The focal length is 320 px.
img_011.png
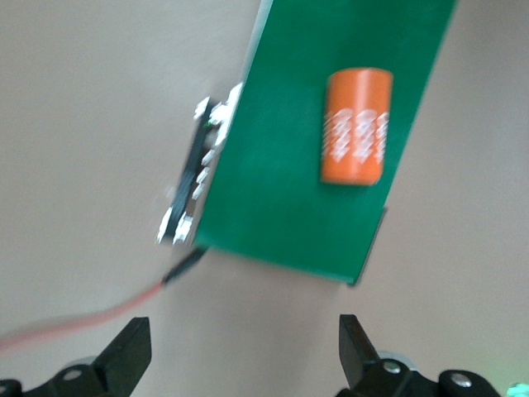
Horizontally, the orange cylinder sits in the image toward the right.
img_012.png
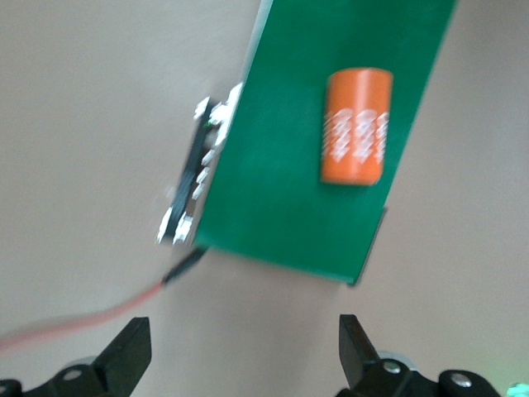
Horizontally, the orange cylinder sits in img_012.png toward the right.
